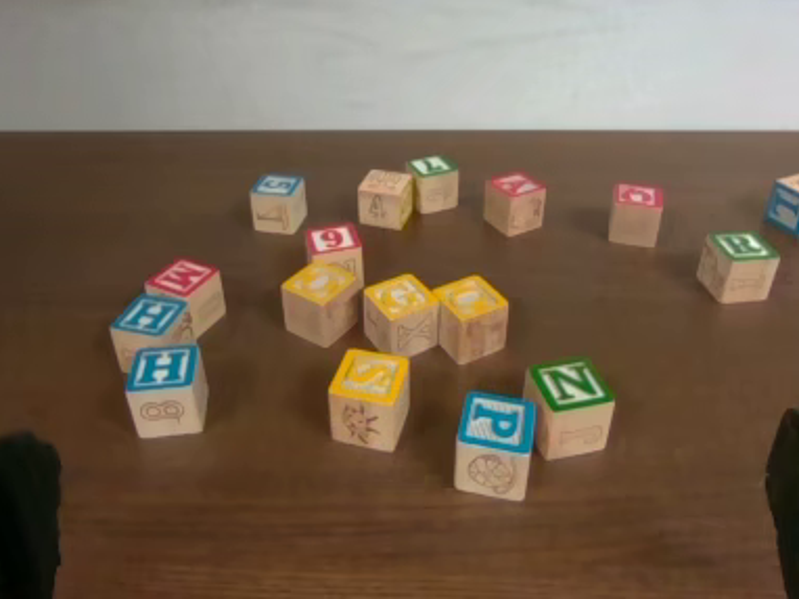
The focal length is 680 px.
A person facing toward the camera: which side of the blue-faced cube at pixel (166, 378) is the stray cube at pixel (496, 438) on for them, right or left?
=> left
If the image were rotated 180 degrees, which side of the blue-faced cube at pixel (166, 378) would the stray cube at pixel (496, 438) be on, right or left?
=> left
